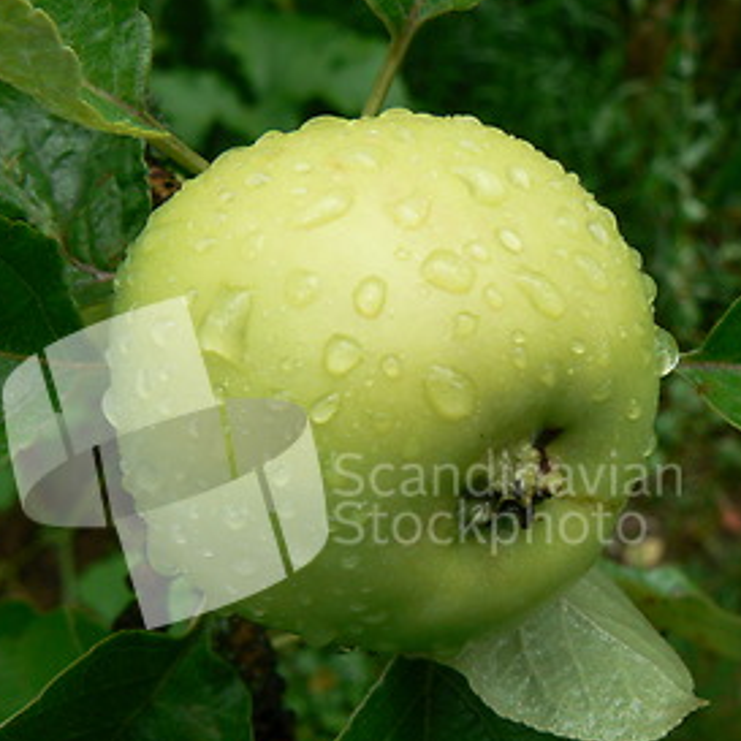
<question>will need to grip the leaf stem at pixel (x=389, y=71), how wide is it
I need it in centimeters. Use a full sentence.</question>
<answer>To grasp the leaf stem at pixel (x=389, y=71), the gripper must open about 0.2 cm.</answer>
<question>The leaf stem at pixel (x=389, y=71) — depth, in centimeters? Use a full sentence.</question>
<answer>From where the picture was taken, the leaf stem at pixel (x=389, y=71) is about 24.3 cm away.</answer>
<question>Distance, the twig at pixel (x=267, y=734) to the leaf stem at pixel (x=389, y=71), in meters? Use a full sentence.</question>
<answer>The vector from the twig at pixel (x=267, y=734) to the leaf stem at pixel (x=389, y=71) has a length of 0.093 m.</answer>
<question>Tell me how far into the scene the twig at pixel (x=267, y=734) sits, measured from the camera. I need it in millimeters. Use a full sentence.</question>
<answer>The camera sees the twig at pixel (x=267, y=734) at a depth of 278 mm.</answer>
